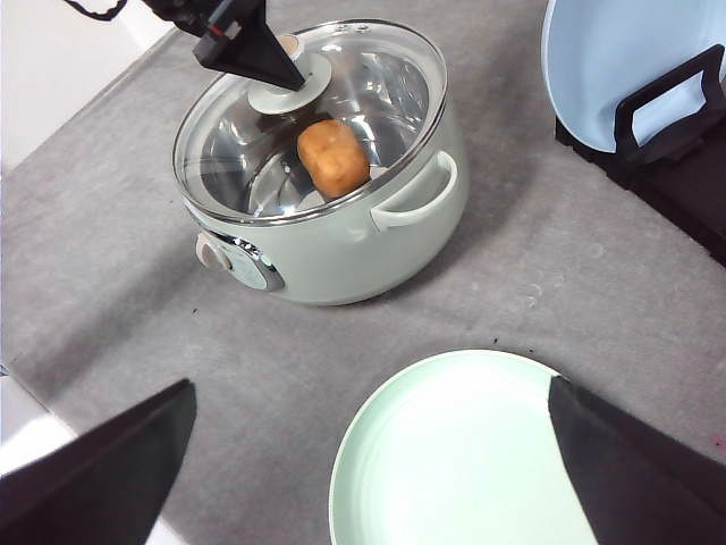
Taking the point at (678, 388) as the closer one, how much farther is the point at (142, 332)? 6 in.
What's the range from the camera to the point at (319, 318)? 18 in.
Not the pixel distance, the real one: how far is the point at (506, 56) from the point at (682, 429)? 18 in.
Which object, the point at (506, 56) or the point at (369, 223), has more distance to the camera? The point at (506, 56).
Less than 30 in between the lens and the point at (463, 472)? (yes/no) Yes.
